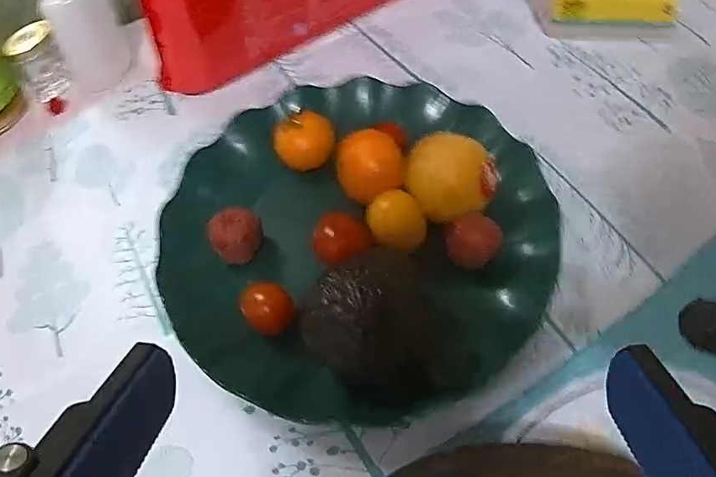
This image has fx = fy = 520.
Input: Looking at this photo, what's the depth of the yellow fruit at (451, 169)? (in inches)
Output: The depth is 11 in.
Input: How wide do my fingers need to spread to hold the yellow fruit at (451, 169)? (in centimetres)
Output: Just about 5 cm.
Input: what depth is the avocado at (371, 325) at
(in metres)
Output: Looks like 0.23 m.
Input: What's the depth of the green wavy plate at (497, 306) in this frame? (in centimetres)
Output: Around 28 cm.
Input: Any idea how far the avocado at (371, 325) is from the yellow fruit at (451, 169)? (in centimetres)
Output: About 10 cm.
